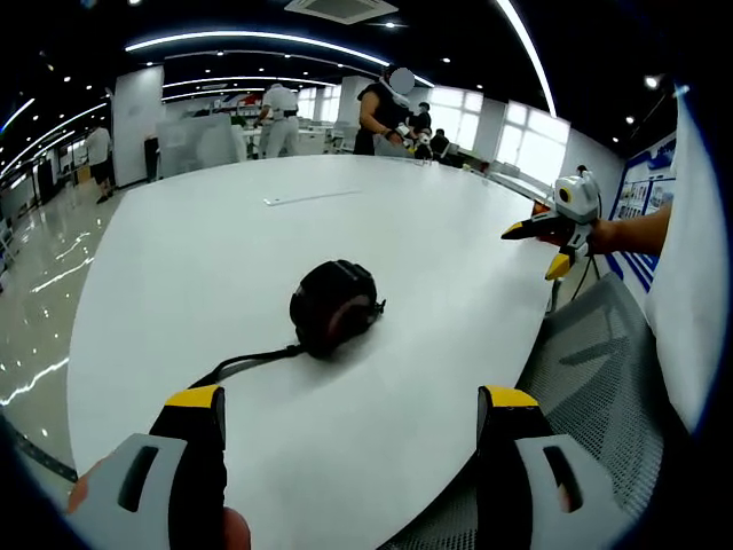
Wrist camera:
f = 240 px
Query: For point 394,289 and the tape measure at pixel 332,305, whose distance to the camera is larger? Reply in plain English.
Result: Of point 394,289 and the tape measure at pixel 332,305, the one sitting further away is point 394,289.
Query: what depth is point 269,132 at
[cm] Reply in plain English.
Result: Looking through the camera, point 269,132 is about 222.2cm away.
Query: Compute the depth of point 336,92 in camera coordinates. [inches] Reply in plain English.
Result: Point 336,92 lies at roughly 213.6in from the camera.
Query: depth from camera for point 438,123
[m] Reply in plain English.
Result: The range from the camera to point 438,123 is 5.277m.
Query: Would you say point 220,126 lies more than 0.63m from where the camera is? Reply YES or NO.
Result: YES
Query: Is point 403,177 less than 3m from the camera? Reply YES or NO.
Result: YES
